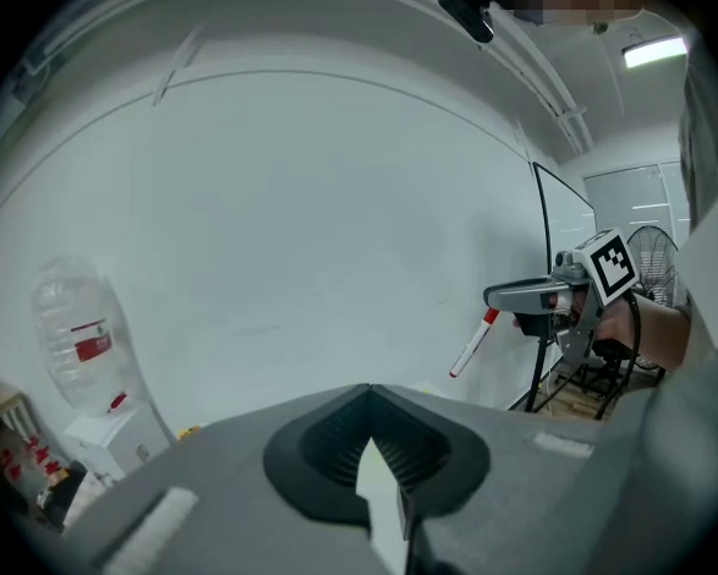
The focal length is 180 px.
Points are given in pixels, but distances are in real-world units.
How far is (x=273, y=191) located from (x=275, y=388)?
660 mm

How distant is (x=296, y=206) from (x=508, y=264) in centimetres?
115.5

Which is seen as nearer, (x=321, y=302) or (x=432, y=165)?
(x=321, y=302)

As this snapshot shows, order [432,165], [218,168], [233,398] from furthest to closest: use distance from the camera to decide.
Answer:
[432,165]
[233,398]
[218,168]

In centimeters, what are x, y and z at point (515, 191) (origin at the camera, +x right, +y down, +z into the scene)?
(105.8, -66.6, 94.2)

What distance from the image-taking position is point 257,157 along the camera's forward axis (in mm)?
506

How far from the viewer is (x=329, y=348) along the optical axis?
619 millimetres

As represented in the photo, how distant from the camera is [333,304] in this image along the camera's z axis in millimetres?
617

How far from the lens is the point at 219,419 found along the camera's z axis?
0.49 meters

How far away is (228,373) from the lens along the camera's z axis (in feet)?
1.67

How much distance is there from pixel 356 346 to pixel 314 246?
1.245 feet

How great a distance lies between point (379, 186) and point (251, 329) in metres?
0.67

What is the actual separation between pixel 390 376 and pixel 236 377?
1.879ft

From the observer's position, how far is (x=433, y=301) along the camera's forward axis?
746mm

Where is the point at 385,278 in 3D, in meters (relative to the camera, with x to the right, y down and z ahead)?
(0.099, -0.034, 0.672)

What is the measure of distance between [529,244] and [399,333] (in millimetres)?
1184

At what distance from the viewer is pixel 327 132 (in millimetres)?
572

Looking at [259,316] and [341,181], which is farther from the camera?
[341,181]

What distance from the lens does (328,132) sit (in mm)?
573

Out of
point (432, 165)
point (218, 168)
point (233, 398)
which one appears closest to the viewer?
point (218, 168)

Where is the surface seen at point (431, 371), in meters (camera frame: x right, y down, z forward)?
(0.330, 0.386, 0.766)

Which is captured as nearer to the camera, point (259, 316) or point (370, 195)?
point (259, 316)

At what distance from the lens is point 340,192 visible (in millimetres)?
603
